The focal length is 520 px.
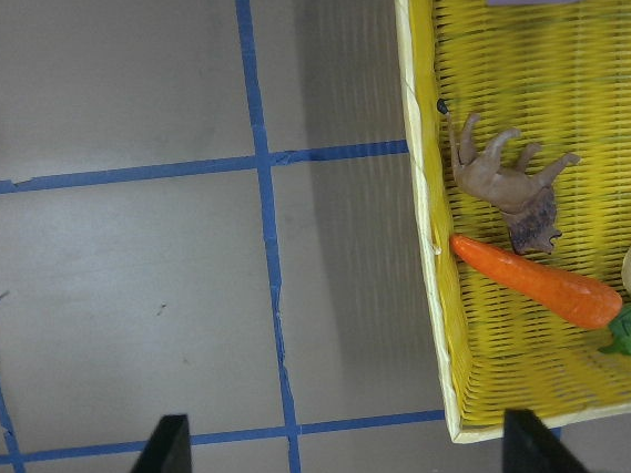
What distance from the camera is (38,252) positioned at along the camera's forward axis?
0.395 m

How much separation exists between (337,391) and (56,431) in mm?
246

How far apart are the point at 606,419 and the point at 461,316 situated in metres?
0.188

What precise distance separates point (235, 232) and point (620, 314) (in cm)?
30.3

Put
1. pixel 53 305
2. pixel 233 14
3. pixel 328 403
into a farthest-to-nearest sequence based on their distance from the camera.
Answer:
1. pixel 328 403
2. pixel 53 305
3. pixel 233 14

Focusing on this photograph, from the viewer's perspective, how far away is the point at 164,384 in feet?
1.415

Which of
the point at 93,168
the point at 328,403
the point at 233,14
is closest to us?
the point at 233,14

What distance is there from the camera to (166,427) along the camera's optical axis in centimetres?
13.5

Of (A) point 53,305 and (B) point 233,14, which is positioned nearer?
(B) point 233,14

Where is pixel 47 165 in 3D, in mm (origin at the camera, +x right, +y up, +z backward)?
(-199, 53, -377)

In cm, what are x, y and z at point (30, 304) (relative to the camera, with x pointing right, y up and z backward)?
(-22.8, -5.4, -40.6)

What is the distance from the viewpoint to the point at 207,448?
45.0 cm

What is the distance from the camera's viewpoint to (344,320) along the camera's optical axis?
0.424 meters

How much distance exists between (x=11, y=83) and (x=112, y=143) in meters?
0.079

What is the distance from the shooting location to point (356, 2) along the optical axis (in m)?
0.359

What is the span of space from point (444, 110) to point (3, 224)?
1.102ft

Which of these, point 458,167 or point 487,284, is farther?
point 487,284

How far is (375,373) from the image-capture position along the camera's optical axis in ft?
1.439

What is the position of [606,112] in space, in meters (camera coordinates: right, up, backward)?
(0.214, 0.091, -0.383)

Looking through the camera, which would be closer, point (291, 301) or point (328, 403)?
point (291, 301)

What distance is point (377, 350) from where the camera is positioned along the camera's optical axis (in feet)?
1.419

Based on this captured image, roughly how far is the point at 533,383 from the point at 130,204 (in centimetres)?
34.0

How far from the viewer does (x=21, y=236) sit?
0.391 m
